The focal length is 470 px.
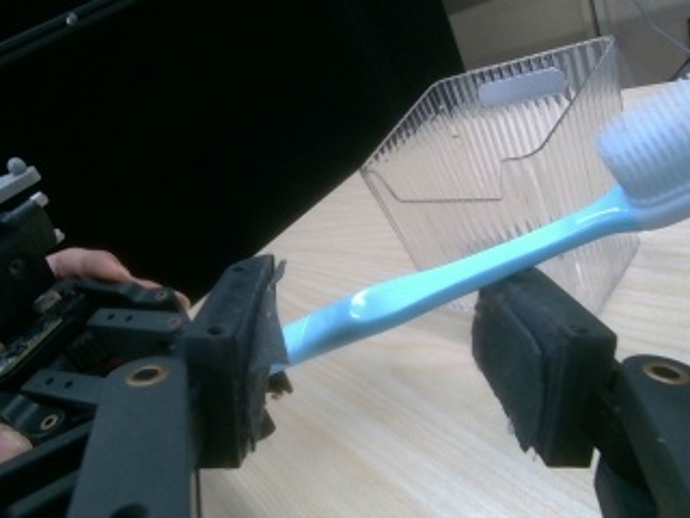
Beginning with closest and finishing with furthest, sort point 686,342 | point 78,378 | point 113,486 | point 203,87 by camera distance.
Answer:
point 113,486, point 78,378, point 686,342, point 203,87

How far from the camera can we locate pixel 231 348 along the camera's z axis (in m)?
0.067

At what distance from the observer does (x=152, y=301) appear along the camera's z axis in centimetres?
18.1

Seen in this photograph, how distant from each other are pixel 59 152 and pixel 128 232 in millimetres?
169

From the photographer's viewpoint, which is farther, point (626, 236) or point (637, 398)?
point (626, 236)

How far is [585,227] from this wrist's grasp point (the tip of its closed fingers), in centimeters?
4.7

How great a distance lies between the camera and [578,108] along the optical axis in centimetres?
20.0

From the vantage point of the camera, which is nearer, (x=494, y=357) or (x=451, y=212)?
(x=494, y=357)

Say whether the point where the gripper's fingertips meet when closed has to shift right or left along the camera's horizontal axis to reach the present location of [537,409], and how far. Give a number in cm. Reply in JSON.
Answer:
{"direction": "right", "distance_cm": 2.3}

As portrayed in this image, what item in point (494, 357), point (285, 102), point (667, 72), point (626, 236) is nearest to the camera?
point (494, 357)

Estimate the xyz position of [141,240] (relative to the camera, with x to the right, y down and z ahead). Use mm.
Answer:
(-373, -34, 849)

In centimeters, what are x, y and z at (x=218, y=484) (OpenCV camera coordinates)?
(-7.3, 13.0, 26.8)

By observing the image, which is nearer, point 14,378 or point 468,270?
point 468,270

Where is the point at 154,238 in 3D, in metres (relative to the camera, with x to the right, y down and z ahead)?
(-0.355, -0.038, 0.863)

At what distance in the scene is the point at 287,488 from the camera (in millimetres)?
244

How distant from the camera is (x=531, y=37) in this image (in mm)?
1725

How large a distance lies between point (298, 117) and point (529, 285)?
3.321 feet

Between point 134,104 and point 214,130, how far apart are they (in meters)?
0.152

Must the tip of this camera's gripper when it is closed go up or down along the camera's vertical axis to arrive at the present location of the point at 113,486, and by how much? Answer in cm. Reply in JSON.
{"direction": "down", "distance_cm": 1.7}

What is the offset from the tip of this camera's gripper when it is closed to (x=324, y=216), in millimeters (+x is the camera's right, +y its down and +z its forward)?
(-29, -53, 408)

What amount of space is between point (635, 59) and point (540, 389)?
6.618 ft

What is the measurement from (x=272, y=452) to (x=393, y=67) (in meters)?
1.123

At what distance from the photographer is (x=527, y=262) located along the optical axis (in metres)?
0.087

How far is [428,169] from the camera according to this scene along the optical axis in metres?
0.295

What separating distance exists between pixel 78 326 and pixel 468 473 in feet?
0.574

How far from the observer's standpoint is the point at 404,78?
1.231 meters

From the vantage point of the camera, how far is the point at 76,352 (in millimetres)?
179
